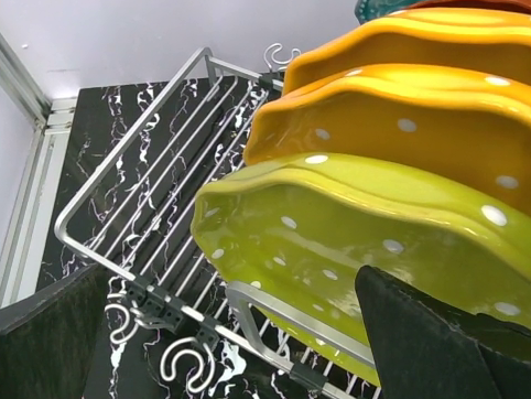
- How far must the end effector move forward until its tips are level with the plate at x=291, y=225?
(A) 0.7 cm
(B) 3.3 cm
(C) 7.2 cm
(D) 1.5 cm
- B
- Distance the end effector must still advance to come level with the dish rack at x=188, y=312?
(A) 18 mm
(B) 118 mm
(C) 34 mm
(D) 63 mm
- B
